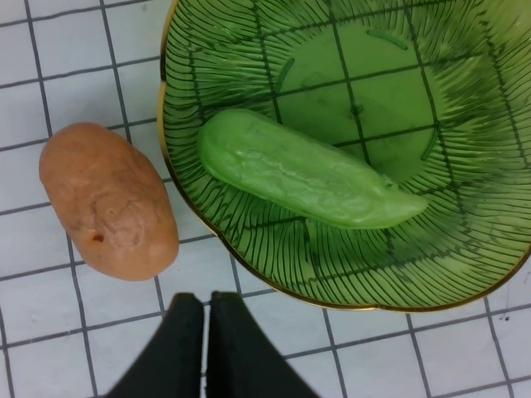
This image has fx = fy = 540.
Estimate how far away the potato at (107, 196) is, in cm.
28.4
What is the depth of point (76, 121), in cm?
34.4
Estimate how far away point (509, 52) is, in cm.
34.1
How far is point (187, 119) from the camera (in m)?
0.324
